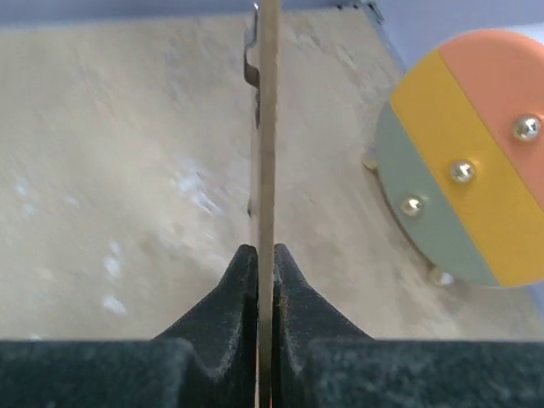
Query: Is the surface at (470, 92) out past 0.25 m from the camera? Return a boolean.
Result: True
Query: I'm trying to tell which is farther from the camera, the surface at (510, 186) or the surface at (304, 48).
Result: The surface at (304, 48)
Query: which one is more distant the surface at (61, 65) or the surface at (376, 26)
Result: The surface at (376, 26)
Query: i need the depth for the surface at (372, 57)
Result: ~0.688 m
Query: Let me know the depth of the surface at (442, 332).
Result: ~0.532 m
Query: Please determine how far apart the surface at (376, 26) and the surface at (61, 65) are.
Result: ~0.445 m
